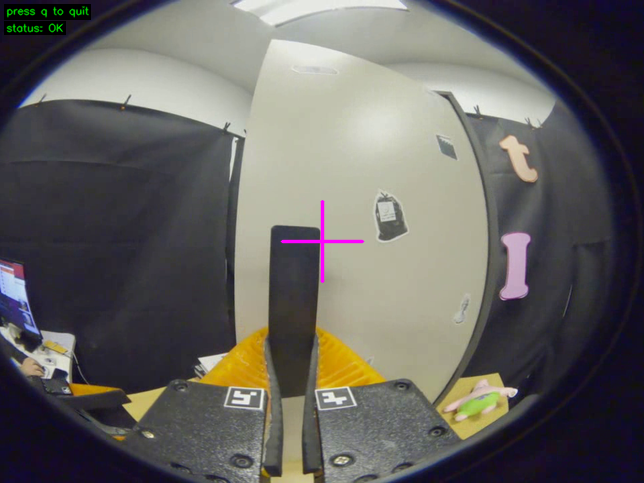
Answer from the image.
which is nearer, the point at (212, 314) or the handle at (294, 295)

handle at (294, 295)

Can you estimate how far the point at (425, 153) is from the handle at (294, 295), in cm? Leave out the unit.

18.7

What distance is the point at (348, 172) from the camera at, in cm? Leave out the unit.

18.3

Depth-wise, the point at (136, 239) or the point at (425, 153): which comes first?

point at (425, 153)

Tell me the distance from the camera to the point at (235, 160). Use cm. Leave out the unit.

60.2

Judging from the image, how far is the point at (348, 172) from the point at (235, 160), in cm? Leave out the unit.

55.9

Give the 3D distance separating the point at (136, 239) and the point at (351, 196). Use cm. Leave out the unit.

50.6

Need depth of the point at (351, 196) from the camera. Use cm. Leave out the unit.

18.0

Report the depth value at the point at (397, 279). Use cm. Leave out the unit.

16.6

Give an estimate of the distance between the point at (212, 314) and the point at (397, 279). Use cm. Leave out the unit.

56.8

